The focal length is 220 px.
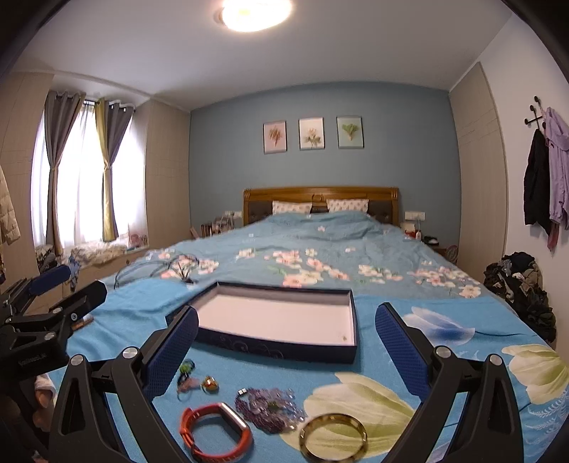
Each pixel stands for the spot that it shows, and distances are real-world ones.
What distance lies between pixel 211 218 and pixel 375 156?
2244mm

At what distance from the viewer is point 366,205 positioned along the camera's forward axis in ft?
6.883

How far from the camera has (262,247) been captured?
1.097 m

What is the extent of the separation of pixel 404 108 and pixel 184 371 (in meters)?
2.869

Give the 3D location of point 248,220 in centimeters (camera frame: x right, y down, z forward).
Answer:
(-44.4, -31.0, 259.9)

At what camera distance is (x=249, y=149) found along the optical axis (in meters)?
2.538

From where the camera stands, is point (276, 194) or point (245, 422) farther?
point (276, 194)

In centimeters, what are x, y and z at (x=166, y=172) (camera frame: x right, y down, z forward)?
(-155.6, -96.4, 243.8)

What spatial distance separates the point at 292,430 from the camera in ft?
0.507

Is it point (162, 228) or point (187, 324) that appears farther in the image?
point (162, 228)

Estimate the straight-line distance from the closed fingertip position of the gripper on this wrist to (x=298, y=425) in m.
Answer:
0.141

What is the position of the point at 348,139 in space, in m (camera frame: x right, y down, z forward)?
(0.707, -1.214, 2.186)

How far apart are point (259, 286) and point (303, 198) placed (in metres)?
2.029

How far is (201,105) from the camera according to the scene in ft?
8.308

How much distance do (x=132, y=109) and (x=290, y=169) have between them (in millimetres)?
2318

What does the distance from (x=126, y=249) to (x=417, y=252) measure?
2.689 meters

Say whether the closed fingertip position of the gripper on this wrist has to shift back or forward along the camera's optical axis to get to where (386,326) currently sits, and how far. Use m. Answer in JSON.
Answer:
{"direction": "back", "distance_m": 0.035}

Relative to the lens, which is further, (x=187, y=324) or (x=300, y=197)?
(x=300, y=197)

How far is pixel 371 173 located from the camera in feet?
7.220

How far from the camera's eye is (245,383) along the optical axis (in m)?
0.221

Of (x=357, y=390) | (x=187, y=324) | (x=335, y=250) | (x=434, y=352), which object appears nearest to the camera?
(x=434, y=352)

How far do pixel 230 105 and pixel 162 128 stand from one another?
0.975 metres

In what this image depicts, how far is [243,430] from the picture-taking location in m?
0.136

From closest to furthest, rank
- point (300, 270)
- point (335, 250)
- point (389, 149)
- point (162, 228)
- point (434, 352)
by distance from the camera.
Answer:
point (434, 352) → point (300, 270) → point (335, 250) → point (389, 149) → point (162, 228)

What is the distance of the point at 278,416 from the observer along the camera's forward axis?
166 millimetres

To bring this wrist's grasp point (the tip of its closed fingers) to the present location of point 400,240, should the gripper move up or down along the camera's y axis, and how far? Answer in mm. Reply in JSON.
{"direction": "up", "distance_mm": 80}

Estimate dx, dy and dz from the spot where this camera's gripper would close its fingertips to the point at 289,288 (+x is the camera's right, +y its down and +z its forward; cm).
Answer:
(0.6, 4.9, 31.4)
